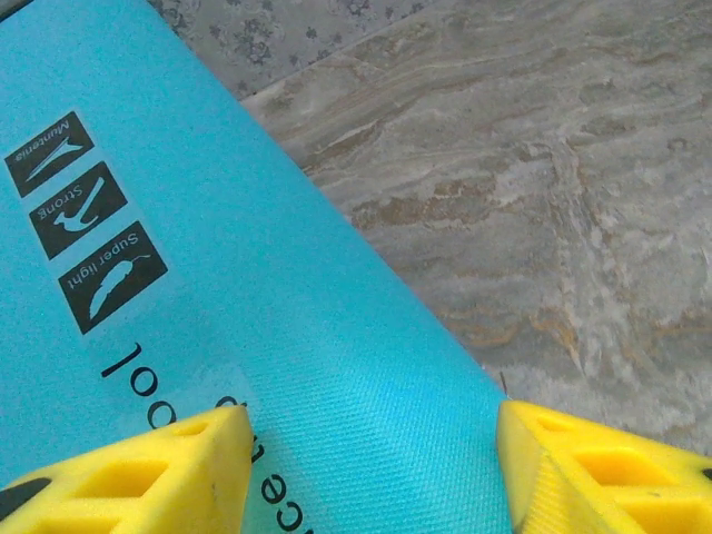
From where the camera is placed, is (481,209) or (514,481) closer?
(514,481)

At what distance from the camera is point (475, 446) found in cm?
9.4

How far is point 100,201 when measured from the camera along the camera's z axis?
134 mm

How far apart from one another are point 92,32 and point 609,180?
0.338 m

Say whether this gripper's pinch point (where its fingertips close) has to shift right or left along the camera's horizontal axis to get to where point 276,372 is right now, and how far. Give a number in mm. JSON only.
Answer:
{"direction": "left", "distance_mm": 22}

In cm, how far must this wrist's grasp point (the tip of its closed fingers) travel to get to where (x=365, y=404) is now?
0.7

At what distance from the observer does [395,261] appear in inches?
13.46

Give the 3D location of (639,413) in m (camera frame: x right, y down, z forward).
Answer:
(0.170, 0.089, 0.265)

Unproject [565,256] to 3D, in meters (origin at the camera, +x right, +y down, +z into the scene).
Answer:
(0.148, -0.008, 0.315)

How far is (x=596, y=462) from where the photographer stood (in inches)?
2.73

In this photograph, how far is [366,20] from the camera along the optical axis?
0.464m

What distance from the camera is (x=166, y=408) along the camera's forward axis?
10.6 cm

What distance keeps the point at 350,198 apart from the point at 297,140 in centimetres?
9.1

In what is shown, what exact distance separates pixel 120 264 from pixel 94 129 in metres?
0.056

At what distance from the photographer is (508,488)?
0.085 metres

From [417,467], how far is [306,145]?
1.188 feet

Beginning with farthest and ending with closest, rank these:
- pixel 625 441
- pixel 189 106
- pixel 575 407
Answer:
1. pixel 575 407
2. pixel 189 106
3. pixel 625 441

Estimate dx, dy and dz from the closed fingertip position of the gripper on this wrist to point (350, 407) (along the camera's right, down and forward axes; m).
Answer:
(-0.004, -0.004, 0.005)

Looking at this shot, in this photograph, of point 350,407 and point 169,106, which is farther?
point 169,106

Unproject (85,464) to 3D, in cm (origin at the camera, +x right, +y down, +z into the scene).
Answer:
(-4.4, 3.1, 6.8)

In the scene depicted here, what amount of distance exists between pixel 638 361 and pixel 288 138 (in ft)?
1.115

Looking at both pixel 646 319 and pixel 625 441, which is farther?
pixel 646 319

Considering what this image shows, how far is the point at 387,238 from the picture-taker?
35.2 centimetres

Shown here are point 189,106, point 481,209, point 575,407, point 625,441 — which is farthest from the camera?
point 481,209

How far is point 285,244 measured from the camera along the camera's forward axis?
0.119 m

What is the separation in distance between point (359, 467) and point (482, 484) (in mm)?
26

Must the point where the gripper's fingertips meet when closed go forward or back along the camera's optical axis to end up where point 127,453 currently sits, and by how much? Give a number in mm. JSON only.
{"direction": "back", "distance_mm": 21}
